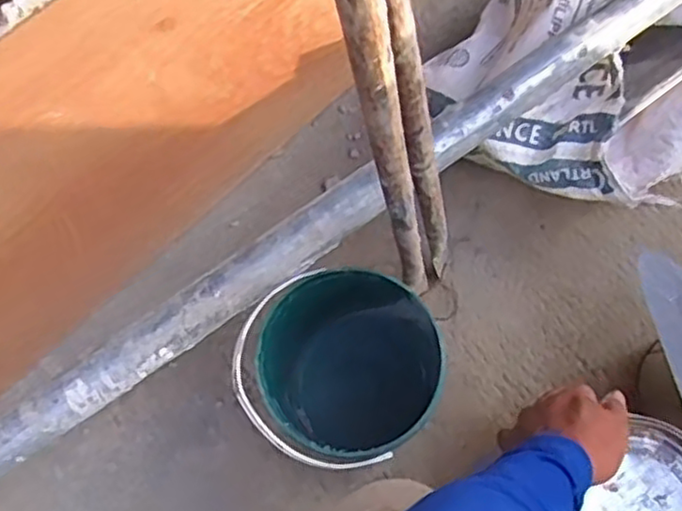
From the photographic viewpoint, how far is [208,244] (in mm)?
892

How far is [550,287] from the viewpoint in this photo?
0.839 metres

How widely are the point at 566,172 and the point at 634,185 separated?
0.451ft

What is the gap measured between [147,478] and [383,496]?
1.331 ft

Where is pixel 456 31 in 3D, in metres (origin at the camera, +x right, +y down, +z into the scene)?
(0.160, -0.306, 0.959)

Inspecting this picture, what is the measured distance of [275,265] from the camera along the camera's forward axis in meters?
0.654

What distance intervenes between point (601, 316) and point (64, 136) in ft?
2.338

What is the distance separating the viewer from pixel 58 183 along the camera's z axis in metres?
0.920

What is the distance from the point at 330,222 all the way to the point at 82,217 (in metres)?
0.398

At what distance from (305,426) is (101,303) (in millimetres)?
295

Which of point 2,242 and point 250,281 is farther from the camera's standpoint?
point 2,242

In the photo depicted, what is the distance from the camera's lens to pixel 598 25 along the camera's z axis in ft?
2.235

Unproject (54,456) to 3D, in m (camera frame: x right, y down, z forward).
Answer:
(-0.323, 0.231, 0.825)

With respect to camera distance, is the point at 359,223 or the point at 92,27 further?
the point at 92,27

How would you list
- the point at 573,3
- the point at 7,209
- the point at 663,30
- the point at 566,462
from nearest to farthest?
the point at 566,462, the point at 573,3, the point at 663,30, the point at 7,209

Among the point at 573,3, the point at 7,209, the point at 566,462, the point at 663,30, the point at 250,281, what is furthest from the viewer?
the point at 7,209

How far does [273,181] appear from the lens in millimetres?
903

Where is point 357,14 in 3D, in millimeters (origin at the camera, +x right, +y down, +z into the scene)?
(8, -102, 302)

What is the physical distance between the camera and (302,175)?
90.6cm

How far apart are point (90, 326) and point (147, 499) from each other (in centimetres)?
21.5

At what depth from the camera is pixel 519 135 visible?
77.1 centimetres

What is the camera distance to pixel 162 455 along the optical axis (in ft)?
2.708
